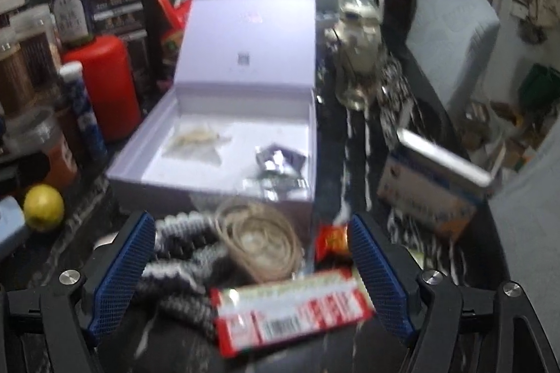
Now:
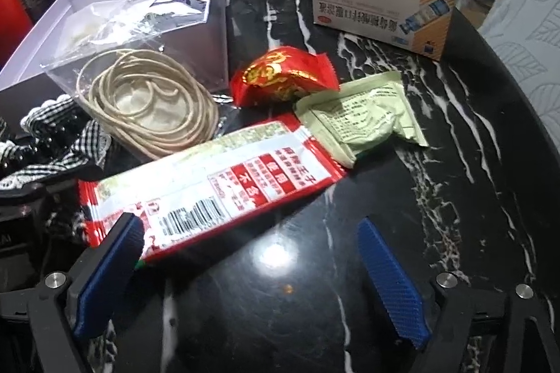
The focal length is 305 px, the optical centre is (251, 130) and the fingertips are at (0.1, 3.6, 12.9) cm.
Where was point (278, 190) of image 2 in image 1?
[333, 319]
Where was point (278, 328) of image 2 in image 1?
out of view
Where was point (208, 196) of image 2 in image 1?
[294, 315]
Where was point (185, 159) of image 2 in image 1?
[283, 290]
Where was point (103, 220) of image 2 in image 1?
[226, 318]
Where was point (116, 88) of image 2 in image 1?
[244, 230]
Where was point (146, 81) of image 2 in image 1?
[263, 229]
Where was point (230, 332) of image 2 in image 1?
out of view
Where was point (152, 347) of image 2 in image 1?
out of view
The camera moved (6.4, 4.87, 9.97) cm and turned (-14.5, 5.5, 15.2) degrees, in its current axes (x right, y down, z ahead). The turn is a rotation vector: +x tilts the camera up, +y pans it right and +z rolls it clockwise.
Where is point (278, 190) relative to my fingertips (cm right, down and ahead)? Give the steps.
Same point in image 1: (333, 319)
Lens distortion: too large to triangulate
Estimated depth: about 15.1 cm
Right of the camera = (x - centre x) * depth / focal length = (278 - 251) * 15.1 / 305 = 1.3 cm
Down from the camera = (y - centre y) * depth / focal length = (190 - 130) * 15.1 / 305 = 3.0 cm
Offset = (right, down, depth) - fingertips = (1.3, 3.0, 15.1) - (0.1, 3.6, 12.9) = (1.2, -0.6, 2.2) cm
Between the fingers? no
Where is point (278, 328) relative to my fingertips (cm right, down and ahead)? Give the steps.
Same point in image 1: out of view, so can't triangulate
Estimated depth: about 11.9 cm
Right of the camera: about 1.2 cm
Down from the camera: about 9.1 cm
Offset = (right, down, depth) - fingertips = (1.2, 9.1, 11.9) - (0.1, 3.6, 12.9) = (1.1, 5.5, -1.0) cm
Between the fingers? no
